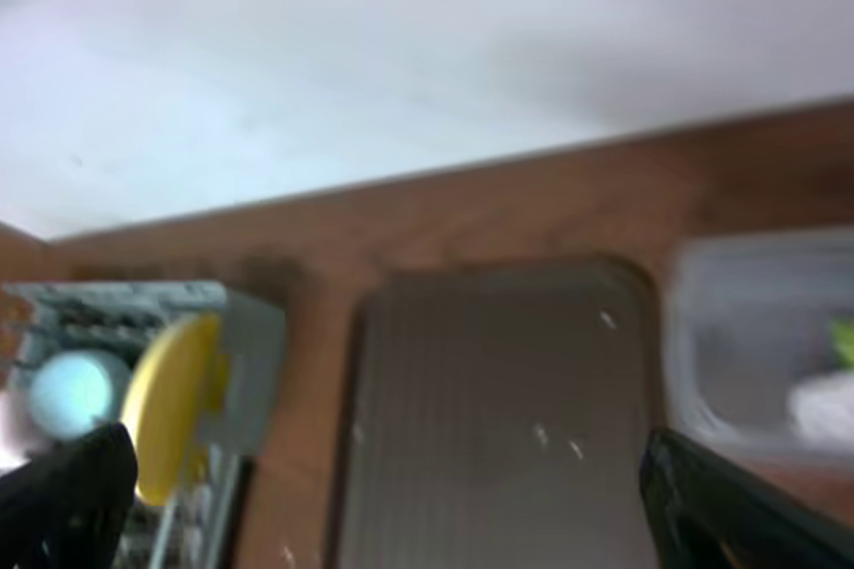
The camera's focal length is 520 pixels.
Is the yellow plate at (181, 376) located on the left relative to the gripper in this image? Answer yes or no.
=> yes
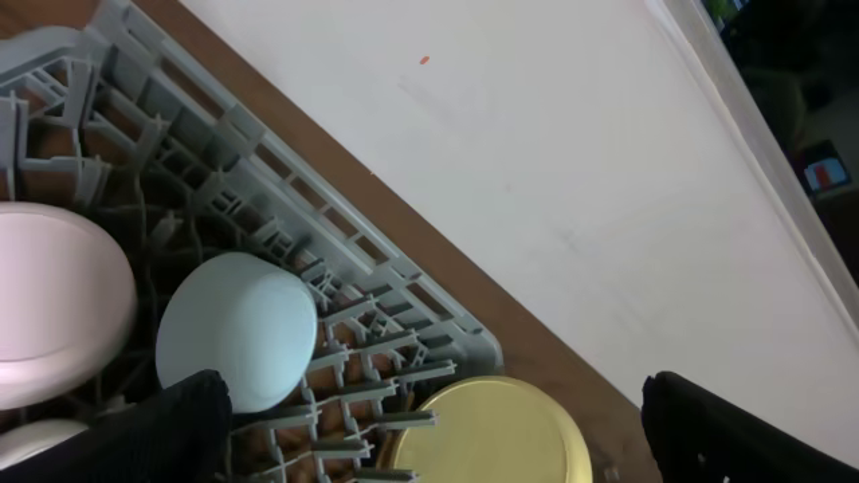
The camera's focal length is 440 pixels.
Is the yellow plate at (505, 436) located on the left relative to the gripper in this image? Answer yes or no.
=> no
